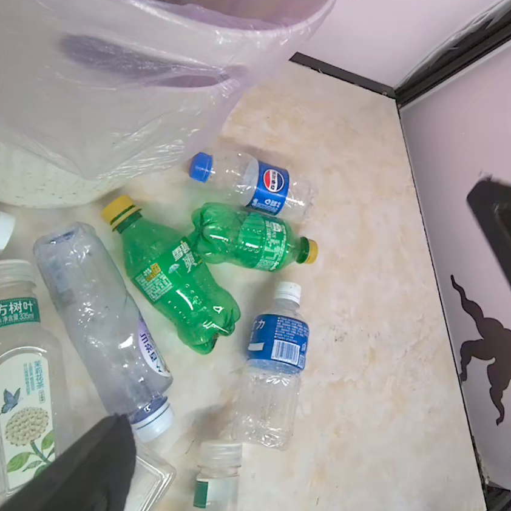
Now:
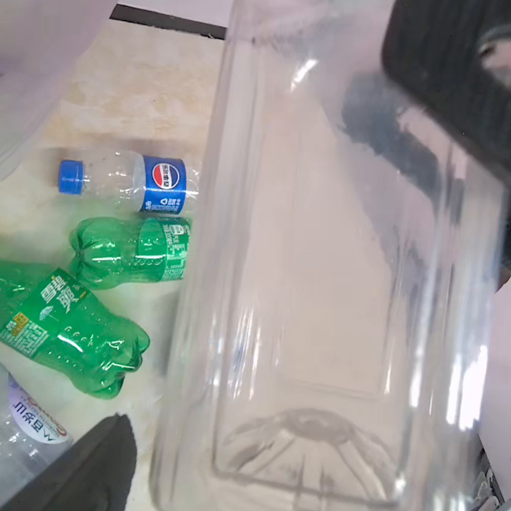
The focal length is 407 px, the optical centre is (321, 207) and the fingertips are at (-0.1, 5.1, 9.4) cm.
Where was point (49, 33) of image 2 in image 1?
[269, 57]
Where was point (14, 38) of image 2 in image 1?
[255, 60]
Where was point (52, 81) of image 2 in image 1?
[247, 89]
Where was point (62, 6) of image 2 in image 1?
[286, 42]
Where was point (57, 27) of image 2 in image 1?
[274, 56]
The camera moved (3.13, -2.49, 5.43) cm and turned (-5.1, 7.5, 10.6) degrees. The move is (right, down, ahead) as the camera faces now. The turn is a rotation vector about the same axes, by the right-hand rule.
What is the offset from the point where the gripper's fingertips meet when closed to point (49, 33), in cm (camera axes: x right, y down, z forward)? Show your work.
Same point in image 1: (269, 57)
Lens distortion: small
Without the rotation = (269, 57) rotated by (5.1, -7.5, -10.6) degrees = (178, 27)
Disparity in x = 178 - 49 = 129 px
Pixels from centre = 178 - 321 = -143 px
Depth = (focal length * move right - pixels from centre * move ahead) / disparity = (407 * 3.13 - (-143) * 5.43) / 129 = (1273.91 - (-776.49)) / 129 = 2050.4 / 129 = 15.9 cm
Right of the camera ≈ -10.6 cm
Down from the camera ≈ -6.4 cm
From the fingertips = (right, down, depth) - fingertips = (-10.6, -6.4, 15.9) - (-0.1, 5.1, 9.4) = (-10.5, -11.5, 6.5) cm
Between the fingers? no
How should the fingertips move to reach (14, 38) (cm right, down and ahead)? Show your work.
Same point in image 1: (255, 60)
Lens distortion: small
Without the rotation = (255, 60) rotated by (5.1, -7.5, -10.6) degrees = (164, 33)
Disparity in x = 164 - 14 = 150 px
Pixels from centre = 164 - 321 = -157 px
Depth = (focal length * move right - pixels from centre * move ahead) / disparity = (407 * 3.13 - (-157) * 5.43) / 150 = (1273.91 - (-852.51)) / 150 = 2126.42 / 150 = 14.2 cm
Right of the camera ≈ -10.7 cm
Down from the camera ≈ -5.5 cm
From the fingertips = (right, down, depth) - fingertips = (-10.7, -5.5, 14.2) - (-0.1, 5.1, 9.4) = (-10.6, -10.6, 4.8) cm
Between the fingers? no
